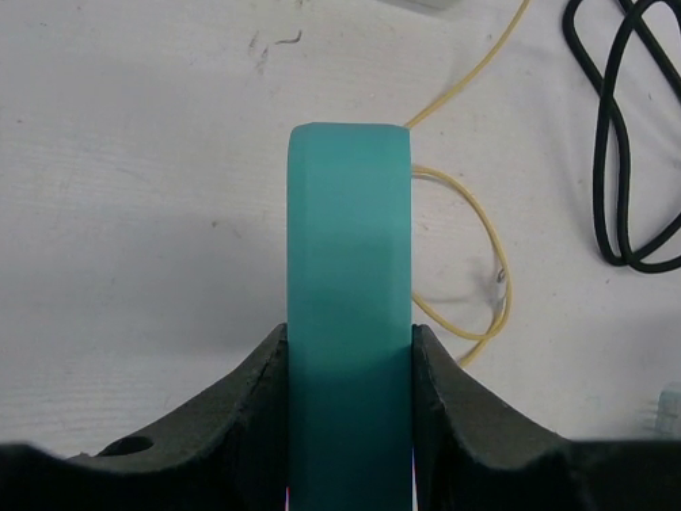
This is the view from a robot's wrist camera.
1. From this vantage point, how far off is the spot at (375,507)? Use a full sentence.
The distance between the lens and the spot at (375,507) is 4.7 inches.
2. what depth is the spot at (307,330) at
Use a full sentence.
The distance from the camera to the spot at (307,330) is 4.8 inches.
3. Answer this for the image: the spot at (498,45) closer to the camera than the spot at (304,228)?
no
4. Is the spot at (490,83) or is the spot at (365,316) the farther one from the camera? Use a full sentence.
Of the spot at (490,83) and the spot at (365,316), the more distant from the viewpoint is the spot at (490,83).
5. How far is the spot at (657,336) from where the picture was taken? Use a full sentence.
In this image, the depth of the spot at (657,336) is roughly 14.1 inches.
